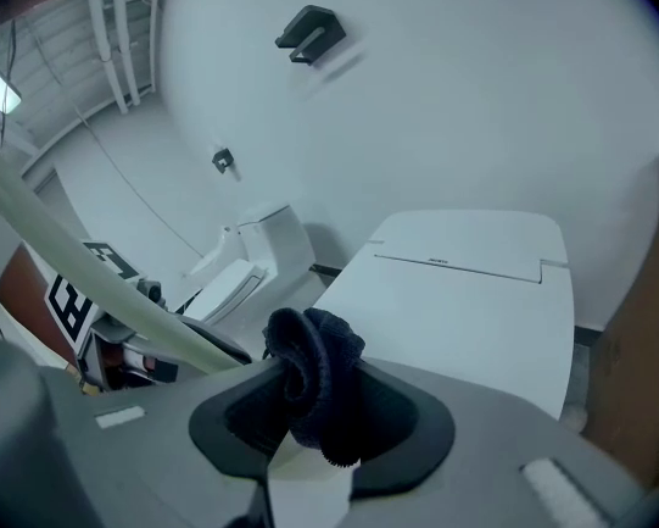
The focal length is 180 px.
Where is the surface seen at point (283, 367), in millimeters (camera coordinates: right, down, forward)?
(-23, 52, 84)

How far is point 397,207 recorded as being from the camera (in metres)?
0.60

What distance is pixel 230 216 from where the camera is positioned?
2081 millimetres

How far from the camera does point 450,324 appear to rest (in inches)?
8.31

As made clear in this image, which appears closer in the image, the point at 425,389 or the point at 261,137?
the point at 425,389

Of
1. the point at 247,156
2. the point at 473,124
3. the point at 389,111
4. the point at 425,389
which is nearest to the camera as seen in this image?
the point at 425,389

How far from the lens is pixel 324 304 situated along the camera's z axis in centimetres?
35.3

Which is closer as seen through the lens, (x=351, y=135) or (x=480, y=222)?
(x=480, y=222)

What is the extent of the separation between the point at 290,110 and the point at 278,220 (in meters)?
0.45

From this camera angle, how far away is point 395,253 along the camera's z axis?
14.61 inches

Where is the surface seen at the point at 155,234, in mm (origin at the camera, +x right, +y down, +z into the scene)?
(-2079, -354, 1676)

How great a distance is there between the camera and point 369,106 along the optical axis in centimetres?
42.5

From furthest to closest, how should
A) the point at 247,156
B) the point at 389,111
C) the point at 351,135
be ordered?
the point at 247,156, the point at 351,135, the point at 389,111

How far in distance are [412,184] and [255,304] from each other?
0.73 metres

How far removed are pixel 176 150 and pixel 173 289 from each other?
5.705 ft

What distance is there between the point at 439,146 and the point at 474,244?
284mm

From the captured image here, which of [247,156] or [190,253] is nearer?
[247,156]

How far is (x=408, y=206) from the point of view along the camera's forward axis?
1.868 feet

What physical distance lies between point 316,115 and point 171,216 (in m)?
2.21

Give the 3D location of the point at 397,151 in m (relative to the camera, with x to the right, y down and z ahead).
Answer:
(0.200, -0.325, 0.471)

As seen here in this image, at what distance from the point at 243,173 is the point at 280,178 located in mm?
481

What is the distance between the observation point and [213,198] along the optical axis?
2007 millimetres

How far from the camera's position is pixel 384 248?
402 mm
